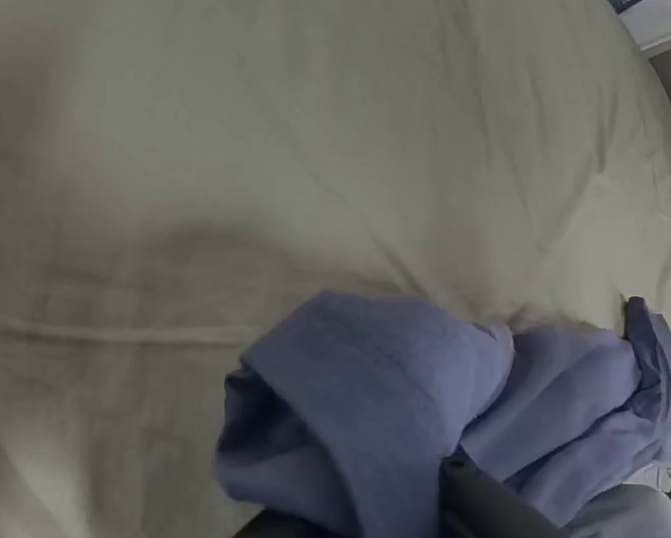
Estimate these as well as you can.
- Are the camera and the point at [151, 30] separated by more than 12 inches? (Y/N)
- N
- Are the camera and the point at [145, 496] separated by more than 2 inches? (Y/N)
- Y
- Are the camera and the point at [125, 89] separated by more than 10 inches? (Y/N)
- N
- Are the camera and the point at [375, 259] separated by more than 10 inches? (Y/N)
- N
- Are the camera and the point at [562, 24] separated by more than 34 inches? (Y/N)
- N
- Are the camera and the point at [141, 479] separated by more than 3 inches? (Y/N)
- Y
